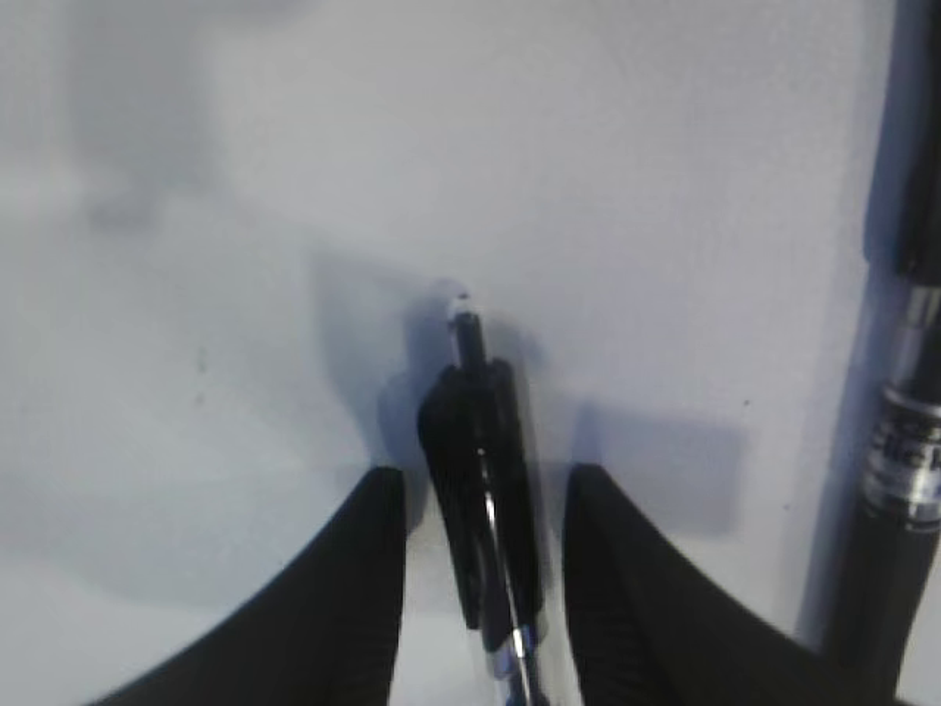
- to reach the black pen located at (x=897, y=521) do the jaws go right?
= yes
